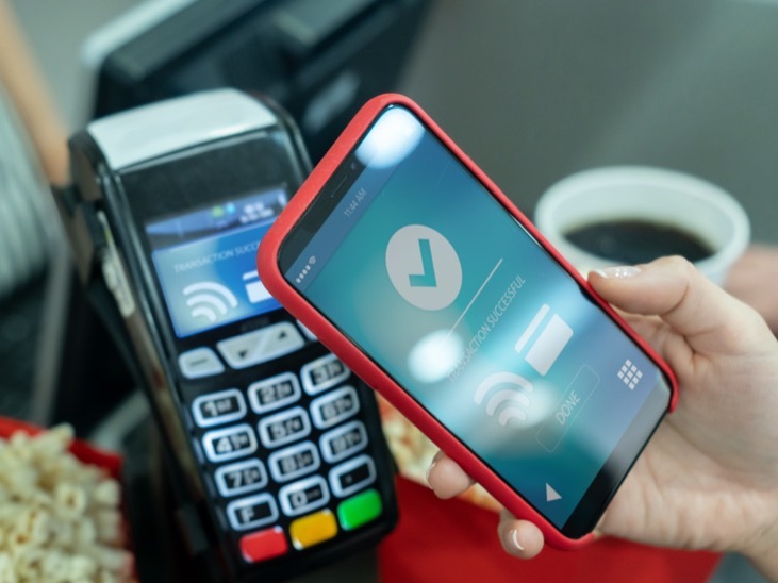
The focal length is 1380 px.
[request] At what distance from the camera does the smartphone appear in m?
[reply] 0.453 meters.
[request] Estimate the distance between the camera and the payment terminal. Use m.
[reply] 0.457 meters.
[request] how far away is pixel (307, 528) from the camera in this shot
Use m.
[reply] 0.456 meters.
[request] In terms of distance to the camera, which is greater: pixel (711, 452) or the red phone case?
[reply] Pixel (711, 452).
